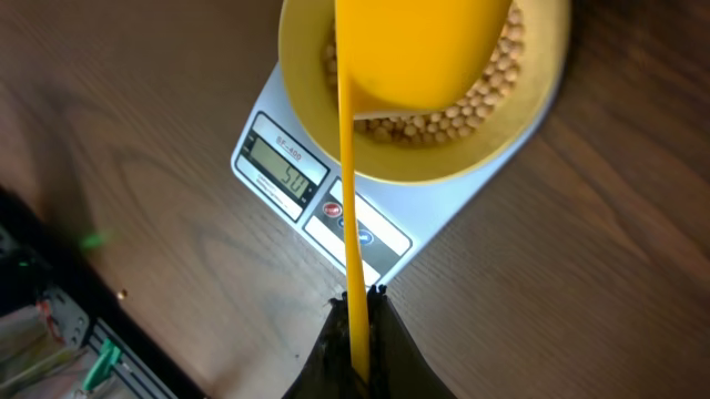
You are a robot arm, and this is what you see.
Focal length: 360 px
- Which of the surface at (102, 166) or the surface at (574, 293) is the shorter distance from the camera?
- The surface at (574, 293)
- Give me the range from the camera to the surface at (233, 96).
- 284 millimeters
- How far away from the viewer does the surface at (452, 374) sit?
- 270 millimeters
